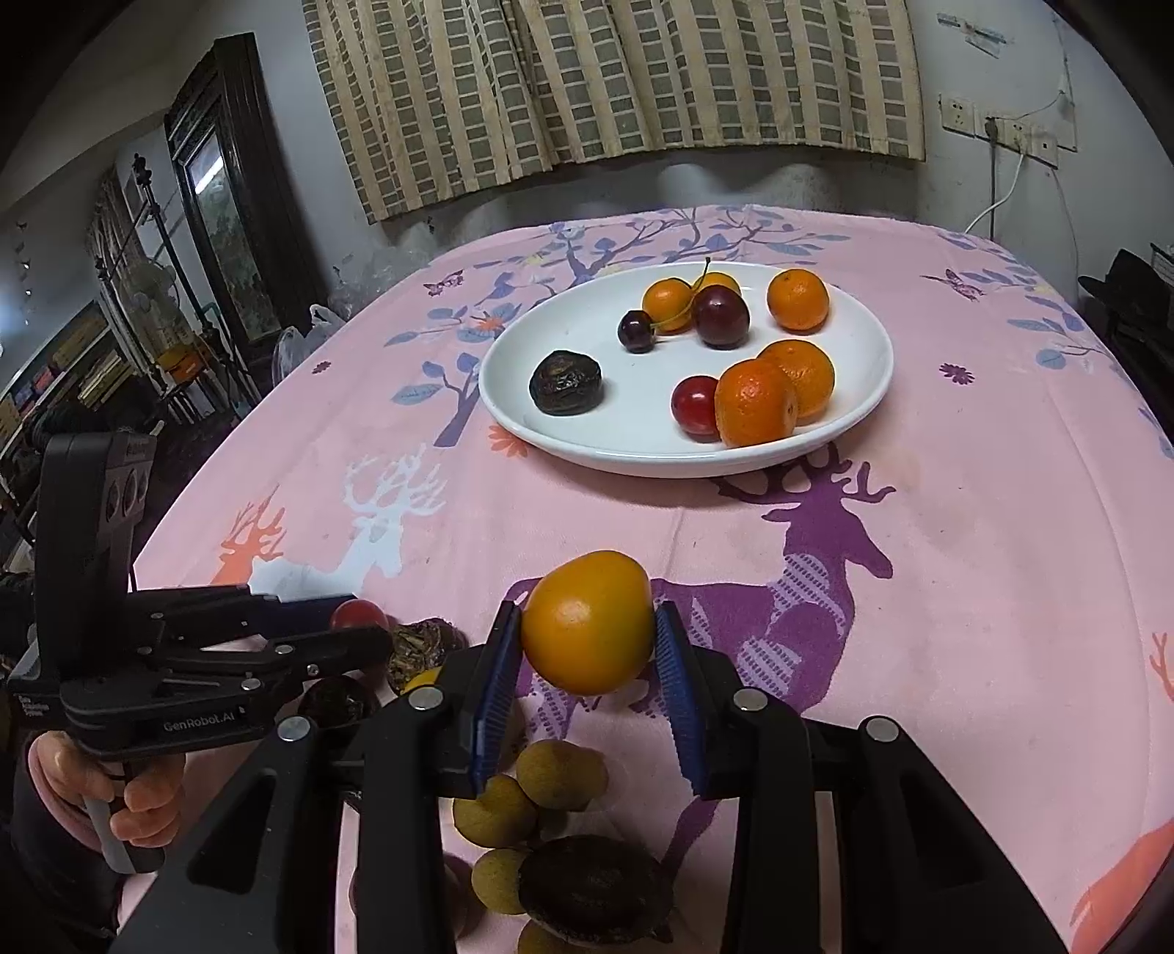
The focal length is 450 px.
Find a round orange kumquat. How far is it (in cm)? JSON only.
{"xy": [589, 622], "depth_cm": 11.4}
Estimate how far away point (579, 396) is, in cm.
25.0
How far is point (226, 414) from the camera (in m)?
2.026
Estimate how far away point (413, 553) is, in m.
0.222
